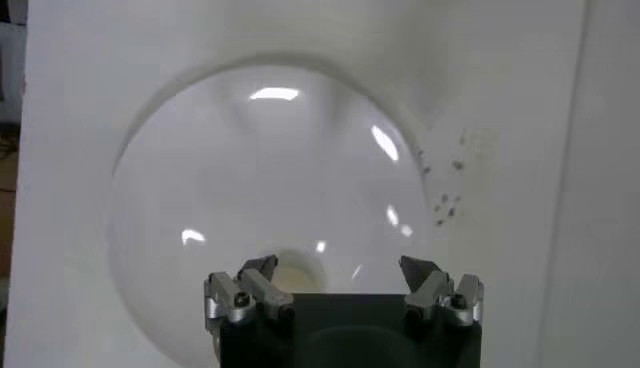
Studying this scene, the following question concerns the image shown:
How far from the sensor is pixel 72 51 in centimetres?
29.7

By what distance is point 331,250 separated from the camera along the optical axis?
35.7 cm

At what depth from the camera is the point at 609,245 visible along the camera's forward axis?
1.172 ft

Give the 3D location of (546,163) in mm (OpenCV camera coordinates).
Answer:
(280, -28, 408)

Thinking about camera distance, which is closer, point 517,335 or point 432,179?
point 432,179

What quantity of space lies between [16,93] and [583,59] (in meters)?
1.070

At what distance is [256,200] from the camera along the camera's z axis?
33.7 centimetres

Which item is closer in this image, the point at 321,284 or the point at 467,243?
the point at 321,284

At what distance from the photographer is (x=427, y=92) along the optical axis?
0.370 metres

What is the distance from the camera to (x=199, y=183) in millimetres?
323

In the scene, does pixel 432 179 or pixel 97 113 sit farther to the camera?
pixel 432 179

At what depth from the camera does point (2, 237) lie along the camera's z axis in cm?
89.8

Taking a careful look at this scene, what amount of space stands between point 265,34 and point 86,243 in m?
0.268

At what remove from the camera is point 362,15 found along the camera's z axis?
1.145ft

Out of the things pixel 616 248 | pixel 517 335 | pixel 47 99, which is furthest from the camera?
pixel 517 335

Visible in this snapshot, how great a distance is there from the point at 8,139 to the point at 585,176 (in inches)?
46.67

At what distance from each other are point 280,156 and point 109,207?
0.539 ft

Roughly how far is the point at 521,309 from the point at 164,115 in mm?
473

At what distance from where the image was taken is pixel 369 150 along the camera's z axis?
34.7cm

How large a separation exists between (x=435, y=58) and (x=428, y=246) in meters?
0.212

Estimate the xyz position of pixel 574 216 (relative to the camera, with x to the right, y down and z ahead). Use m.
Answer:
(0.310, 0.038, 0.401)

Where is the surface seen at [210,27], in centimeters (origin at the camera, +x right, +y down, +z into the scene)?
(-11.1, -15.5, 31.9)

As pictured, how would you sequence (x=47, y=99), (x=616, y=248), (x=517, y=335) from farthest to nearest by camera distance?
(x=517, y=335), (x=616, y=248), (x=47, y=99)
